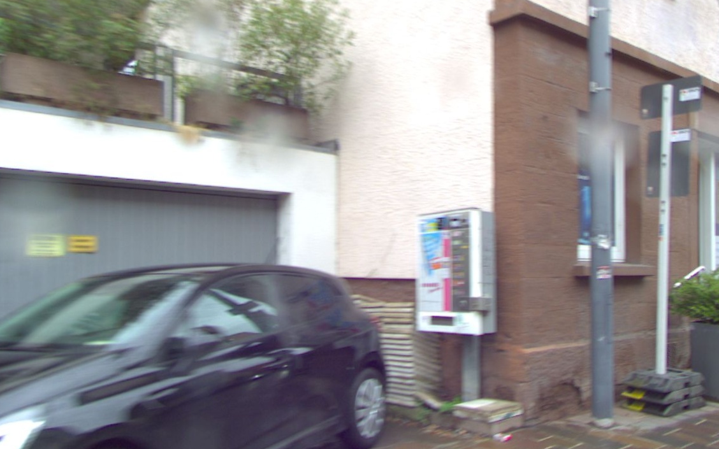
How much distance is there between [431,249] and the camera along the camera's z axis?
5.66 meters

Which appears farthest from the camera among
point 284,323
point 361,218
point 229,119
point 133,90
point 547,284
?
point 361,218

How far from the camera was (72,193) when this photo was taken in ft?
19.1

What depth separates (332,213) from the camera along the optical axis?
742cm

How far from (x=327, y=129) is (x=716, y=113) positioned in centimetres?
479

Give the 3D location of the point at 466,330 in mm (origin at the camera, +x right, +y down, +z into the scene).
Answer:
(903, 859, 5306)

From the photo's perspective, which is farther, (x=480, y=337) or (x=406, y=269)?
(x=406, y=269)

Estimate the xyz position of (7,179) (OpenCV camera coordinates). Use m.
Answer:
(-3.06, -0.37, 5.47)

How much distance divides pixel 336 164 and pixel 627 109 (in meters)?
3.20

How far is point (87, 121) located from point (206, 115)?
129 centimetres

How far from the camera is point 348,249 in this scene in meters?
7.33

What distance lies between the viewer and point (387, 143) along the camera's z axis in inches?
272

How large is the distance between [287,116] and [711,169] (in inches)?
203

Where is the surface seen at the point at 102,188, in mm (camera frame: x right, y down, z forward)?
(-2441, -326, 5983)

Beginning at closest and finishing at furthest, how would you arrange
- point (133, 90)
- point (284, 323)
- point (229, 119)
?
point (284, 323)
point (133, 90)
point (229, 119)

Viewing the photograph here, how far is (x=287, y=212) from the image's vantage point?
23.5ft

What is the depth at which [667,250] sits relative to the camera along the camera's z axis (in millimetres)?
6105

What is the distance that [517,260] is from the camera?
552 cm

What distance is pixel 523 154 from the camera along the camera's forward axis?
552cm

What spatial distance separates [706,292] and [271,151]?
15.4ft

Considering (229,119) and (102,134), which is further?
(229,119)

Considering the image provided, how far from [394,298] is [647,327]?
8.85 ft

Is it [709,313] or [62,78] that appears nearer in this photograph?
[62,78]
